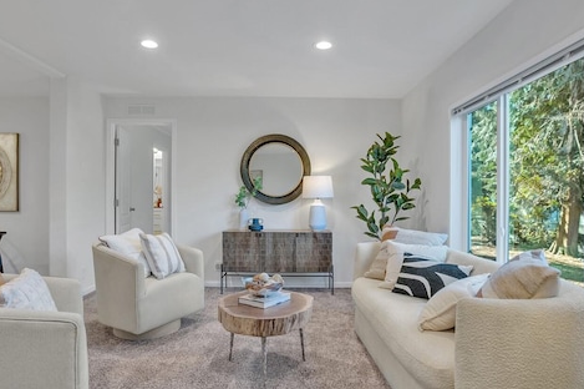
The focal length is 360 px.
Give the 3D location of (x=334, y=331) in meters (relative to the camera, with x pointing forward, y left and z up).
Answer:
(3.06, -0.37, -1.18)

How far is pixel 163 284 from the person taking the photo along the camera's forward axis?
2.88 meters

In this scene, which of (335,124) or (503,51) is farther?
(335,124)

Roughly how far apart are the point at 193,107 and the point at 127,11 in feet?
6.99

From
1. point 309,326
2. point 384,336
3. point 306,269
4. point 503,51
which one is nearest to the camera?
point 384,336

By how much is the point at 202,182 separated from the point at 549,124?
12.2ft

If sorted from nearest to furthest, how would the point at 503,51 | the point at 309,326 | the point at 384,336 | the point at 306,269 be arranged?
the point at 384,336, the point at 503,51, the point at 309,326, the point at 306,269

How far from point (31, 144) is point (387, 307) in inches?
194

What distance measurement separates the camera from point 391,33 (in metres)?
2.85

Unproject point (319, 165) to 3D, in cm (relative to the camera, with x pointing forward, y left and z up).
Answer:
(468, -36, 38)

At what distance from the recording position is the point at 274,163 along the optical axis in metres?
4.65

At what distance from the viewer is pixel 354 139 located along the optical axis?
468 cm

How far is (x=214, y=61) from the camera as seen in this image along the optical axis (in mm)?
3498

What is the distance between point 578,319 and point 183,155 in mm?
4263

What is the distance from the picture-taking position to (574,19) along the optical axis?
1.90 m

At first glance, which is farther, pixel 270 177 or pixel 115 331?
pixel 270 177

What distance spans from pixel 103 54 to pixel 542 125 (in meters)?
3.64

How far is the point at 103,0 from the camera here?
7.93 feet

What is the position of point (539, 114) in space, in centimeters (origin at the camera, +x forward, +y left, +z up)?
(239, -167, 54)

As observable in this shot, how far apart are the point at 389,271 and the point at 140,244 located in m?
2.15

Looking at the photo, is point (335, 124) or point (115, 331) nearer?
point (115, 331)

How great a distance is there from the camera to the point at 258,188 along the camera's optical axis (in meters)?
4.62

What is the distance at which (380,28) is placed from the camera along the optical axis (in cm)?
277
